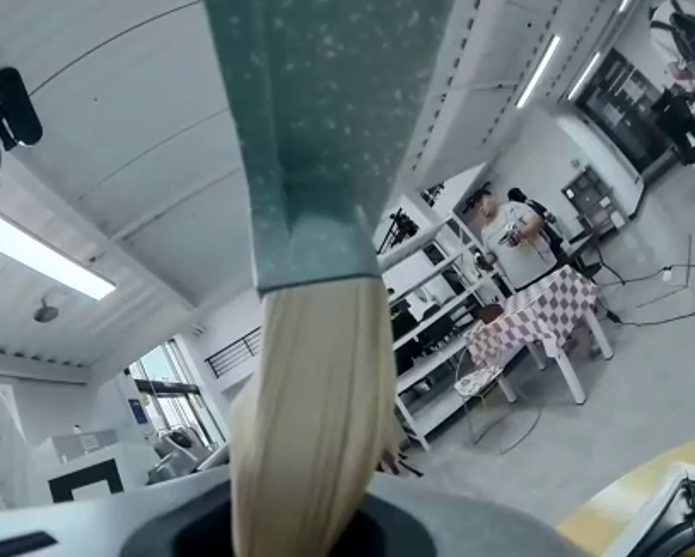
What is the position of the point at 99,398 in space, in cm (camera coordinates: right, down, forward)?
(-335.0, 153.7, 222.1)

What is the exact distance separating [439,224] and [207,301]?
3.171 m

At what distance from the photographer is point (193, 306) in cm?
281.7

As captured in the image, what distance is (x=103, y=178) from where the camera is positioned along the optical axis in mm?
1224

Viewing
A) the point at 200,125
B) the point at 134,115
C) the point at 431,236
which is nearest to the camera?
the point at 134,115

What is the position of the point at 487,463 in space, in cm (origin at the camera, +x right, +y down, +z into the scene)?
(105.1, 120.6, 146.9)

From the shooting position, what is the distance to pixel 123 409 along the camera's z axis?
2565 millimetres

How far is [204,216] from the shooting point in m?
2.161

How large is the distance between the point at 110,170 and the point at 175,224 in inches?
31.26

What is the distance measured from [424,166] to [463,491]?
410.1 centimetres

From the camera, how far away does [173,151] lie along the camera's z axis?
4.958ft

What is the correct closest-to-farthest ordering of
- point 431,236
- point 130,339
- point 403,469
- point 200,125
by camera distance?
point 200,125 < point 403,469 < point 130,339 < point 431,236

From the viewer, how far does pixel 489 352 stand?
2037 mm

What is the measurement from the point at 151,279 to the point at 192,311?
102.2cm

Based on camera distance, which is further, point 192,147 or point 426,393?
point 426,393

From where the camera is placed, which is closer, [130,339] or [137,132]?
[137,132]

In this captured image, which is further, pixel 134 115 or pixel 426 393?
pixel 426 393

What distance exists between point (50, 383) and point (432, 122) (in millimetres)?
5859

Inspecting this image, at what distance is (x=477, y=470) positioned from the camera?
1452 mm

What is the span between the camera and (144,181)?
1491 mm

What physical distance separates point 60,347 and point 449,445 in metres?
4.205

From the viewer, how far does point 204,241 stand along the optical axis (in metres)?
2.402

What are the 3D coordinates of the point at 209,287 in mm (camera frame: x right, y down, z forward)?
(-1784, 72, 3047)
